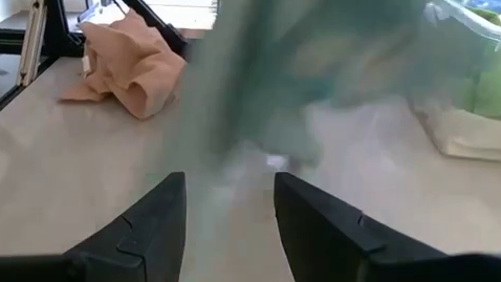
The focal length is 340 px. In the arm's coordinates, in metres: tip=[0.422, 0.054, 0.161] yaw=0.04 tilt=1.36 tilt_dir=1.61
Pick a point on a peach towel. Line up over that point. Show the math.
Peach towel: at (127, 63)
Going straight down, the gripper lands: below the image
Gap right in the image ≈ -0.108 m
Gap up in the image ≈ 0.345 m
Image right, in the arm's axes = (cos(yaw), sin(yaw)) = (cos(0.04), sin(0.04)) = (0.999, 0.040)
Image up, in the arm's axes = (-sin(yaw), cos(yaw)) = (-0.040, 0.999)
Move = gap right × image right + gap up × image up = -0.108 × (0.999, 0.040) + 0.345 × (-0.040, 0.999) = (-0.122, 0.340) m
New position = tip + move = (0.422, 0.054) + (-0.122, 0.340) = (0.300, 0.394) m
Distance to move = √((-0.122)² + 0.340²) = 0.361 m
Lined up already (within 0.02 m)? 0.361 ≥ 0.02, so no
